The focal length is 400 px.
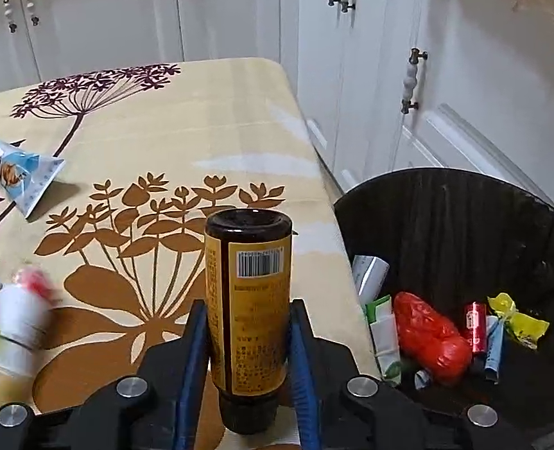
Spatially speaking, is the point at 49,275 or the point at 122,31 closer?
the point at 49,275

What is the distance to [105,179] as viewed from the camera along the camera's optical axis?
0.755 feet

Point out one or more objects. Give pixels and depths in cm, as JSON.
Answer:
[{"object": "table", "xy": [183, 108], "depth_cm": 29.4}, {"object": "brown bottle", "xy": [248, 289], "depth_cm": 10.0}]

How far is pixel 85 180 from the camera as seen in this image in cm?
23.0

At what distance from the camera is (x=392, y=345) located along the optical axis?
32.2 centimetres

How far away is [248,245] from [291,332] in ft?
0.099

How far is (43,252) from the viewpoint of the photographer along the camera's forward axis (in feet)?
0.607

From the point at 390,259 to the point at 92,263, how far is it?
28.5 centimetres

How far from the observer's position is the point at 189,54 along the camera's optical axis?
1065 millimetres

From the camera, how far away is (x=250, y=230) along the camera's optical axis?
98 mm

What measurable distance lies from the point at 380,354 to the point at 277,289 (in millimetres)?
251

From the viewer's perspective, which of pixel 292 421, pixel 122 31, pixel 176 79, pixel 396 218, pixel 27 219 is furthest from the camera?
pixel 122 31

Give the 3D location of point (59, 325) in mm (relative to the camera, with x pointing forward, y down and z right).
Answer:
(154, 46, -96)

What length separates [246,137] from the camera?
260mm

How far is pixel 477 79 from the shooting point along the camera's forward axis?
18.67 inches

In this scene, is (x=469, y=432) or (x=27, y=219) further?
(x=27, y=219)

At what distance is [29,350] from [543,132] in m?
0.515

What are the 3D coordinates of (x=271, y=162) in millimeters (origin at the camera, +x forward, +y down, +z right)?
(239, -38, -3)
